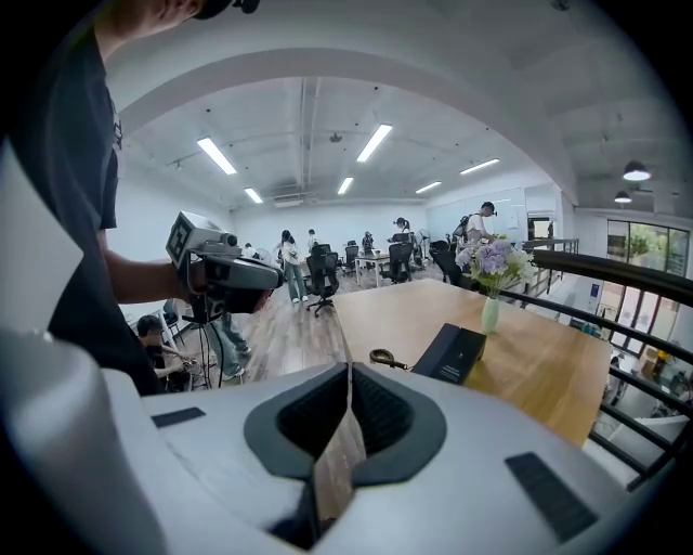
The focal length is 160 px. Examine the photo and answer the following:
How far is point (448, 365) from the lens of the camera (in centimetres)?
31.7

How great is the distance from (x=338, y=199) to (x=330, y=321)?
13.840 feet

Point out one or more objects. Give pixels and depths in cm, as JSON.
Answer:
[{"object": "black box", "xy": [454, 352], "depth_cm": 33.3}]

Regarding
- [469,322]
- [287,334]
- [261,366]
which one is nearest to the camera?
[469,322]

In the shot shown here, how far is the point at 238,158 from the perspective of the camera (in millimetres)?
2632

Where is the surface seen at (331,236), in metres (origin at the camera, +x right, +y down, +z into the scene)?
(-0.564, -1.421, 5.093)

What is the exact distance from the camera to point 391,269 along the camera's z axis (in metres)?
2.938

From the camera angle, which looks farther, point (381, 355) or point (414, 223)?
point (414, 223)

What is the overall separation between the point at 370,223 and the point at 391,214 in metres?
0.886

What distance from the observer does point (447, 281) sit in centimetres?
201.8

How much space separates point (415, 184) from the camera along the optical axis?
5.118m

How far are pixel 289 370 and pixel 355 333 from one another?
1.238 metres

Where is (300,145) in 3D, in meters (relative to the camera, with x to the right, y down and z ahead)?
(-1.025, -2.835, 2.767)

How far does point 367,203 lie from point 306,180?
2131mm

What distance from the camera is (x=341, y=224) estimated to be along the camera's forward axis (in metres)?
5.146

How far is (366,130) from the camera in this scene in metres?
2.563

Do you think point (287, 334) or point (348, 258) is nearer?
point (287, 334)

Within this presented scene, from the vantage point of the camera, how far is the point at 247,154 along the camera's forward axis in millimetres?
2610
